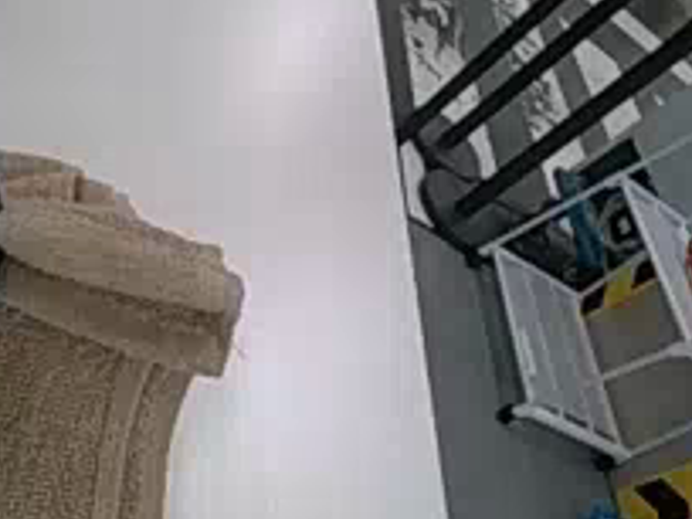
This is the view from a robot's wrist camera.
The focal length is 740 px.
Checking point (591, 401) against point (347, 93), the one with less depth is point (347, 93).
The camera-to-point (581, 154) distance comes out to 11.0 feet.
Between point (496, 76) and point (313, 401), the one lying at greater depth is point (496, 76).
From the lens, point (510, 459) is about 6.2 feet away.
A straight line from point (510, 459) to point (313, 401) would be 5.3 feet long.
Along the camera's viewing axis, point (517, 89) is 7.7 feet out.
